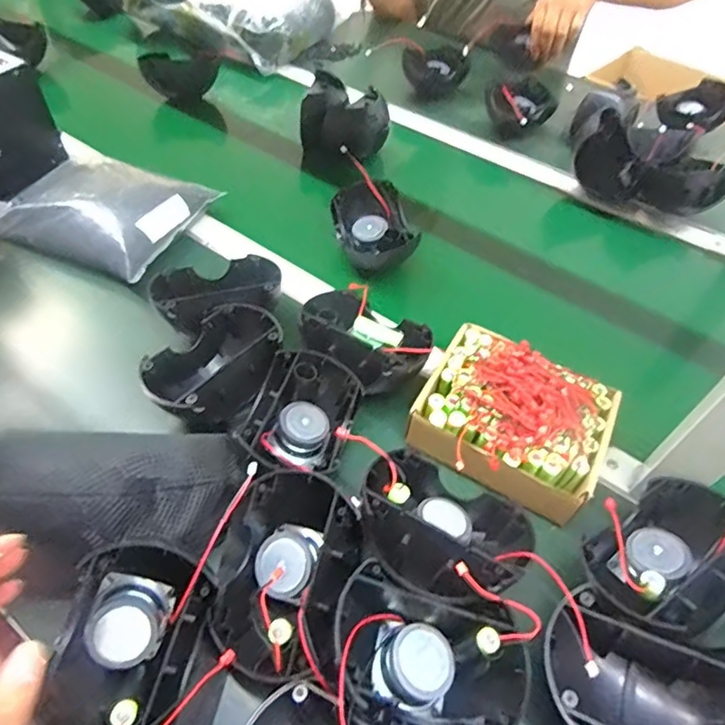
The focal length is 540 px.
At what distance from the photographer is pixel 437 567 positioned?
0.411 meters

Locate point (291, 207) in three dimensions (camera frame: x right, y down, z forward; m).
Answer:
(-0.141, -0.307, 1.066)

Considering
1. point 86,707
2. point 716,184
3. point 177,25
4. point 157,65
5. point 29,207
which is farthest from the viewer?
point 177,25

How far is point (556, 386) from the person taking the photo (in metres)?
0.494

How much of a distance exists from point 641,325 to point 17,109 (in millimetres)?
944

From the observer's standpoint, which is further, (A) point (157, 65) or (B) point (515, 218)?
(B) point (515, 218)

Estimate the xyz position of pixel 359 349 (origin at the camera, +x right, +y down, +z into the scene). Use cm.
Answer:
(-0.3, -1.3, 53.2)

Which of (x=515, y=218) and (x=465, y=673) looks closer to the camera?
(x=465, y=673)

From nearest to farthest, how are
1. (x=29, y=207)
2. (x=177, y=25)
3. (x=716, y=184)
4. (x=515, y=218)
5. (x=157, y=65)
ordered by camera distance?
(x=29, y=207), (x=716, y=184), (x=157, y=65), (x=177, y=25), (x=515, y=218)

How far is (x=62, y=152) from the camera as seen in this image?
77.7 centimetres

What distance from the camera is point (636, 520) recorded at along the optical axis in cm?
46.4

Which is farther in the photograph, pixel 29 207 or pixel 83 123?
pixel 83 123

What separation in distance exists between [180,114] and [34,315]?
0.571 meters

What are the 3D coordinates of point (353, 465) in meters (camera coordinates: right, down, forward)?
(-0.008, 0.096, 0.515)

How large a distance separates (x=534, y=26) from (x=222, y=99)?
0.598 meters

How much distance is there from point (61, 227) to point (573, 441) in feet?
2.027

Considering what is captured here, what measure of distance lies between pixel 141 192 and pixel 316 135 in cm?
29.0

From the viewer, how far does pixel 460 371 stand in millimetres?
526

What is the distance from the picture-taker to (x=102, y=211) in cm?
63.0

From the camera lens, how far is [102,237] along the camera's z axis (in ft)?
2.025

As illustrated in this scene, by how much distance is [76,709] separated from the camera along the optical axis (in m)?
0.369

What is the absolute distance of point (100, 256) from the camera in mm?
620

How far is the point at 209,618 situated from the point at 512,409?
11.68 inches
